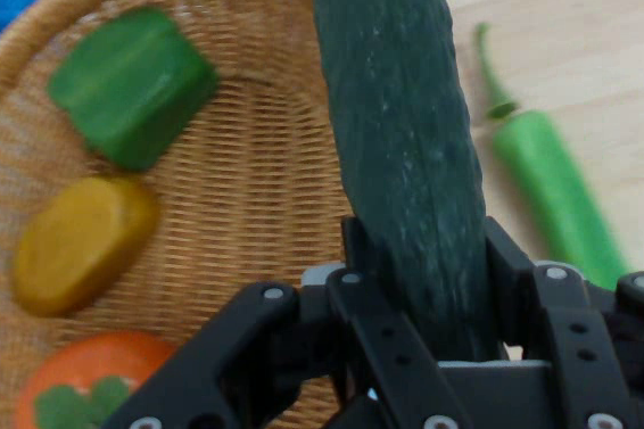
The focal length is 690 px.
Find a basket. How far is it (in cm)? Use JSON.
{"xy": [230, 211], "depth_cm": 38.5}
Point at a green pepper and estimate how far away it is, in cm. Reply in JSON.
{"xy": [129, 99], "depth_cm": 34.5}
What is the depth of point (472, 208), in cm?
16.3
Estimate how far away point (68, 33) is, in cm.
37.4
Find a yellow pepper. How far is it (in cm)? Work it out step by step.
Pixel: (81, 241)
Edges: (19, 305), (142, 182)
Size in pixels = sqrt((142 - 19)^2 + (305 - 182)^2) = 174 px
Actual size: about 8.6 cm
Distance = focal length * actual size / size in pixels = 690 * 8.6 / 174 = 34.1 cm
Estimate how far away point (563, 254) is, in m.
0.319
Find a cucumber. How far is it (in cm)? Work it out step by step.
Pixel: (401, 131)
Edges: (336, 143), (469, 118)
Size in pixels = sqrt((469 - 336)^2 + (143 - 118)^2) = 135 px
Actual size: about 3.3 cm
Distance = focal length * actual size / size in pixels = 690 * 3.3 / 135 = 16.9 cm
